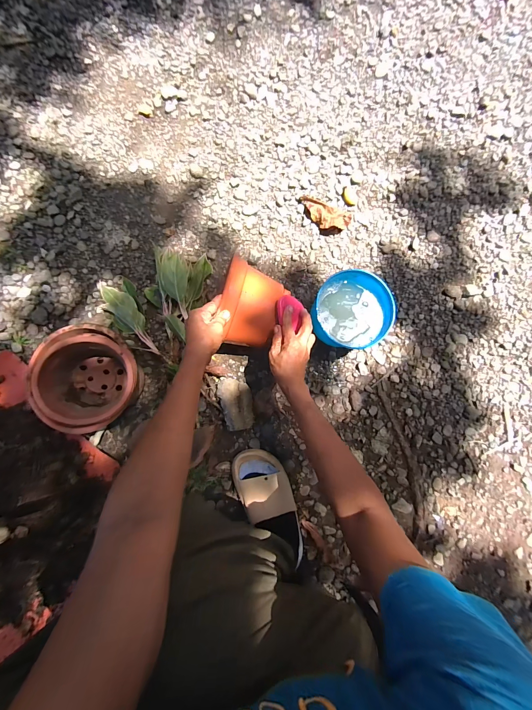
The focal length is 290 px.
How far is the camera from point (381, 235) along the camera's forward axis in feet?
2.414

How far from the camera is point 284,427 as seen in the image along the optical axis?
670 mm

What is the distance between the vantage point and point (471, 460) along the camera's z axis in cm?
66.4

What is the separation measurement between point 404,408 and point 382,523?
37.7 cm

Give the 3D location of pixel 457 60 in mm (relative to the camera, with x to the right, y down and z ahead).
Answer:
(531, -817, 799)

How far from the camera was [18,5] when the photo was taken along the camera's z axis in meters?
0.780

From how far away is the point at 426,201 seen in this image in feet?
2.462

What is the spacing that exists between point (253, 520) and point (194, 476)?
0.536 ft

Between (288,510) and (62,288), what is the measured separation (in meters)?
0.726

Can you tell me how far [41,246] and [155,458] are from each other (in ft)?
2.301

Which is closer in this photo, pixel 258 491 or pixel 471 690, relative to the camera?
pixel 471 690

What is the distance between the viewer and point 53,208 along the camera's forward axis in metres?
0.722

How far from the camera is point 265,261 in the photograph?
28.21 inches

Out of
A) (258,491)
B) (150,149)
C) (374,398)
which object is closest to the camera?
(258,491)

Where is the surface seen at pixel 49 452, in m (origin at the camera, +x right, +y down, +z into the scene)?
(-0.462, 0.208, 0.615)

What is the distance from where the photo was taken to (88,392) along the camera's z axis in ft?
1.944

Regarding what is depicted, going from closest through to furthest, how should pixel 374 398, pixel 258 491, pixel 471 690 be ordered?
pixel 471 690, pixel 258 491, pixel 374 398

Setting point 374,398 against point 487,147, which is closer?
point 374,398

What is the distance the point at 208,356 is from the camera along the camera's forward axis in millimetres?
449

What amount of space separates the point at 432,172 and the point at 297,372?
692 millimetres

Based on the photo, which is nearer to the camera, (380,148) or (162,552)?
(162,552)

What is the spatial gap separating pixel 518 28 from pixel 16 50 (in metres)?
1.394

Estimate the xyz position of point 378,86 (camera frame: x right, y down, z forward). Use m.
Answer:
(0.308, -0.736, 0.789)
